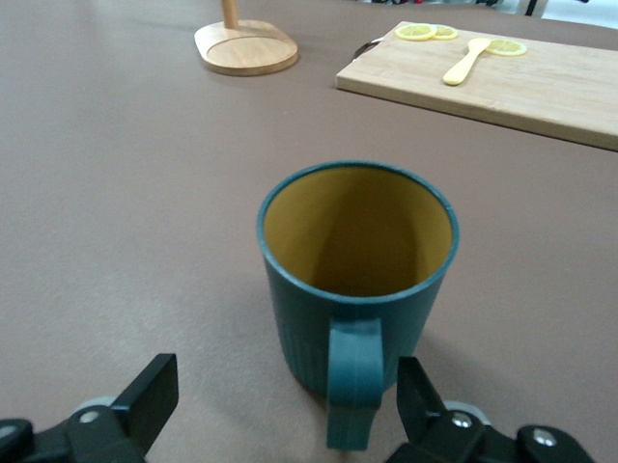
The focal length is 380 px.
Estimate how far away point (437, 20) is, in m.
0.63
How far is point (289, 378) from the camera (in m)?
0.20
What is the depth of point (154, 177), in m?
0.34
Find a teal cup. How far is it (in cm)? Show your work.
Pixel: (359, 236)
Edges: (295, 376), (386, 165)
Size in pixels = sqrt((386 - 295)^2 + (376 - 165)^2) = 230 px
Actual size: about 11.4 cm
Depth = focal length * actual size / size in pixels = 380 * 11.4 / 230 = 18.8 cm
